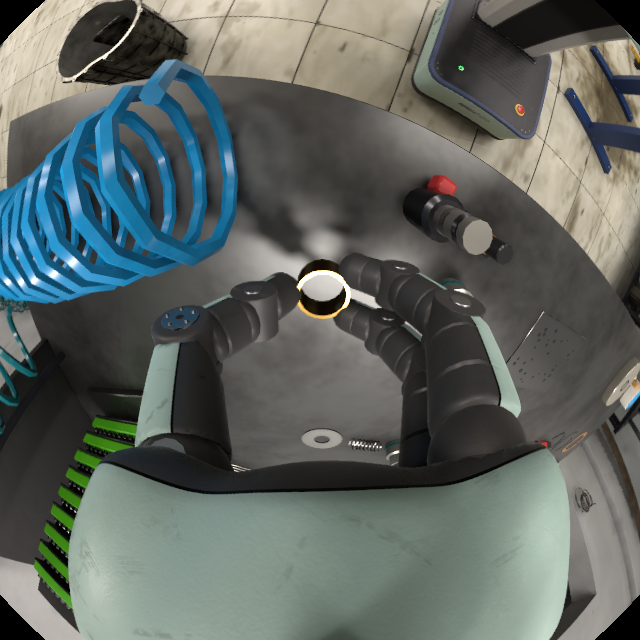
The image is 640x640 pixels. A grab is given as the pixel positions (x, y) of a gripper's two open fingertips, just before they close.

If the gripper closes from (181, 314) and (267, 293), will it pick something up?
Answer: No

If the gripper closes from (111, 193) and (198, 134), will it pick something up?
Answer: Yes

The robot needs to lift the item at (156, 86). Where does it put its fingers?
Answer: [[125, 232], [239, 231]]

